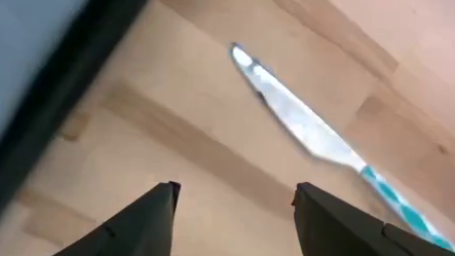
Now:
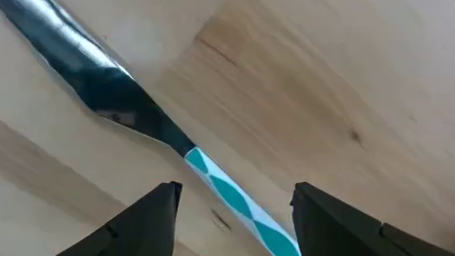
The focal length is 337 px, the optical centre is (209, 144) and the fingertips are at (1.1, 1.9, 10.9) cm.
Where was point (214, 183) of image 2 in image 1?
[378, 185]
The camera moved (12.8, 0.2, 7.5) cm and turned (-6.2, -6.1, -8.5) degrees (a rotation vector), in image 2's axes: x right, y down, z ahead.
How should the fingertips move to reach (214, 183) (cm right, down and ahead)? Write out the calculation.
Match in image 1: (378, 185)
Lens distortion: small
Without the rotation = (378, 185) rotated by (6.2, 6.1, 8.5) degrees = (417, 178)
Disparity in x = 417 − 214 = 203 px
Pixels from centre = 417 − 209 = 208 px
Depth = (focal length × move right − pixels from centre × move ahead) / disparity = (337 × 12.8 − 208 × 7.5) / 203 = (4313.6 − 1560) / 203 = 2753.6 / 203 = 13.6 cm
Right of the camera = (x − centre x) × depth / focal length = (214 − 209) × 13.6 / 337 = 0.2 cm
Down from the camera = (y − centre y) × depth / focal length = (183 − 144) × 13.6 / 337 = 1.6 cm
Offset = (right, down, depth) − fingertips = (0.2, 1.6, 13.6) − (1.1, 1.9, 10.9) = (-0.9, -0.3, 2.7) cm
Is that point where the fingertips would close? no
